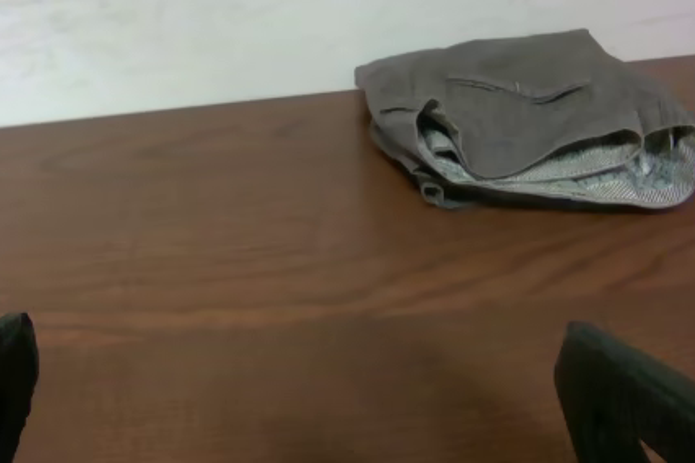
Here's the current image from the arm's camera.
Input: Sideways distance, fingertips to the grey cloth at pixel [517, 118] in inches? Digits only. Use signs: + is left.
Output: -7.1
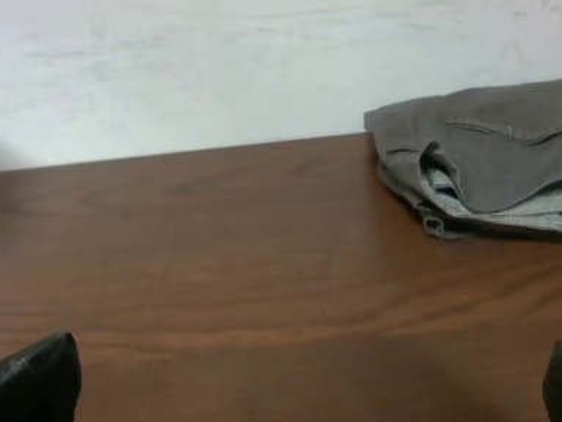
Input: Sideways distance, fingertips to the grey cloth at pixel [510, 155] in inches? Digits only. Positive means left.
Output: -7.1
